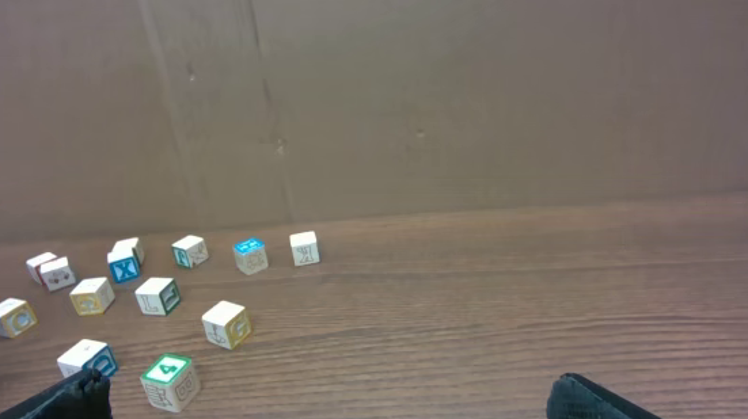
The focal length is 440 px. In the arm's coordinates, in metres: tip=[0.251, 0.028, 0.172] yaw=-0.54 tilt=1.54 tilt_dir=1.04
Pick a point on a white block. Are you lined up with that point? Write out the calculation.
White block: pixel (227, 324)
Going straight down, the gripper lands: below the image
Gap right in the image ≈ -0.123 m
Gap up in the image ≈ 0.247 m
Image right, in the arm's axes = (cos(yaw), sin(yaw)) = (cos(-0.54), sin(-0.54)) = (0.858, -0.514)
Image up, in the arm's axes = (-sin(yaw), cos(yaw)) = (0.514, 0.858)
Move = gap right × image right + gap up × image up = -0.123 × (0.858, -0.514) + 0.247 × (0.514, 0.858) = (0.021, 0.275) m
New position = tip + move = (0.251, 0.028) + (0.021, 0.275) = (0.272, 0.303) m
Distance to move = √(0.021² + 0.275²) = 0.276 m
Lined up (within 0.02 m)? 0.276 ≥ 0.02, so no
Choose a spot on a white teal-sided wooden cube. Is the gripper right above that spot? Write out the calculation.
White teal-sided wooden cube: pixel (170, 378)
Going straight down, the gripper lands: below the image
Gap right in the image ≈ -0.152 m
Gap up in the image ≈ 0.181 m
Image right, in the arm's axes = (cos(yaw), sin(yaw)) = (cos(-0.54), sin(-0.54)) = (0.858, -0.514)
Image up, in the arm's axes = (-sin(yaw), cos(yaw)) = (0.514, 0.858)
Move = gap right × image right + gap up × image up = -0.152 × (0.858, -0.514) + 0.181 × (0.514, 0.858) = (-0.037, 0.233) m
New position = tip + move = (0.251, 0.028) + (-0.037, 0.233) = (0.214, 0.261) m
Distance to move = √((-0.037)² + 0.233²) = 0.236 m
Lined up (within 0.02 m)? 0.236 ≥ 0.02, so no
